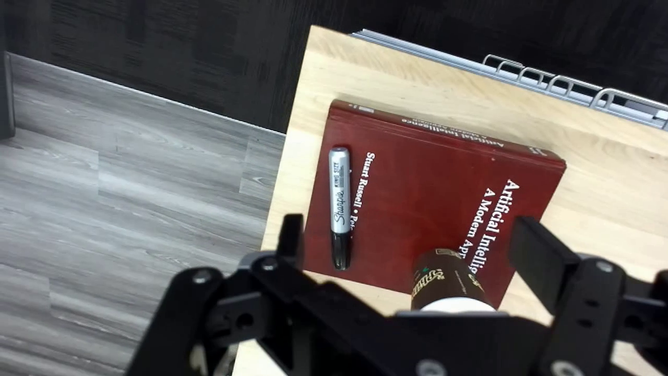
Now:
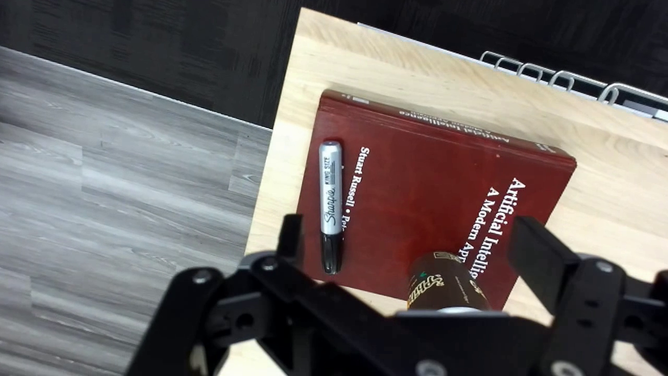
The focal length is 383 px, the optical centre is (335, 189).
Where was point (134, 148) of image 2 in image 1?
[148, 152]
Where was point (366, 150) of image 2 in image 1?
[372, 155]
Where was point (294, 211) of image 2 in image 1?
[306, 212]
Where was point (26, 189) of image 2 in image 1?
[45, 193]
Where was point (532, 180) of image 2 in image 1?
[525, 182]
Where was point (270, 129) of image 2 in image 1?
[280, 133]
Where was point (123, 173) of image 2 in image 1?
[138, 177]
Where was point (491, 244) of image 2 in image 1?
[489, 241]
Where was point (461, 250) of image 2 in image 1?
[461, 247]
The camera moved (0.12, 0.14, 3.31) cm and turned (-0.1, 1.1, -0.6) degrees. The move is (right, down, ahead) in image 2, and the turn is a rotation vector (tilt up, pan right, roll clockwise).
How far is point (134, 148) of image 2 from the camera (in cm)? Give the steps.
In image 1: (148, 152)
Lens distortion: small
Corrected for the turn = (148, 152) rotated by (0.1, -1.1, 0.6) degrees = (139, 149)
Parallax in x = 139 - 134 = 5 px, too small to triangulate
Estimated depth: about 137.3 cm
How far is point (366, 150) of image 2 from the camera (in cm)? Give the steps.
In image 1: (372, 155)
Lens distortion: small
Corrected for the turn = (372, 155) rotated by (0.1, -1.1, 0.6) degrees = (365, 155)
Parallax in y = 155 - 150 = 5 px, too small to triangulate
Estimated depth: about 35.9 cm
